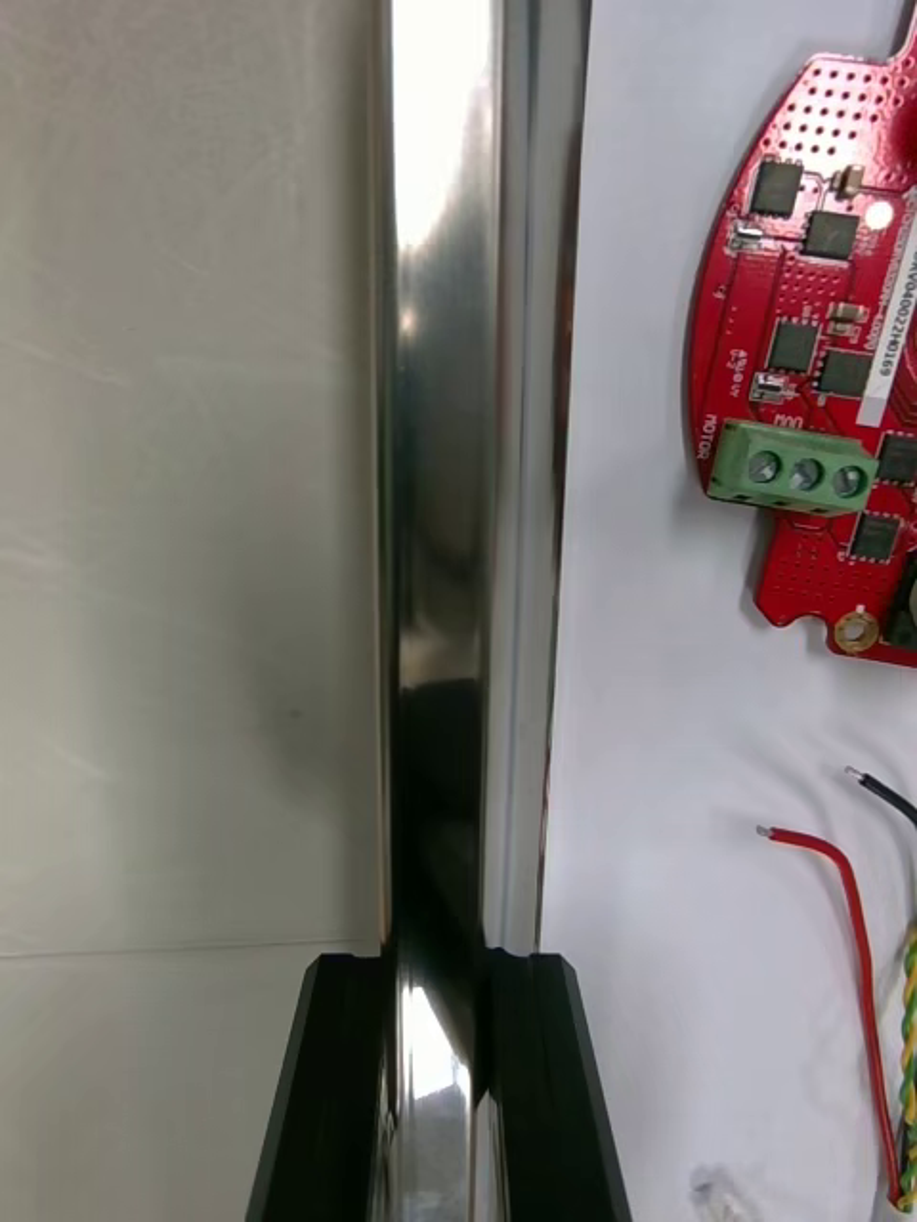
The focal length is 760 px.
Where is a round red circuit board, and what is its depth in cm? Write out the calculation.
Position in the image: (812, 380)
Edge pixels: (801, 69), (801, 619)
Size in pixels = 619 - 69 = 550 px
True size: about 7.5 cm
Distance = focal length * true size / size in pixels = 760 * 7.5 / 550 = 10.4 cm
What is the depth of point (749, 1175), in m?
0.155
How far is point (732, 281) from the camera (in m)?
0.103
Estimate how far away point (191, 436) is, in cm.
10.4
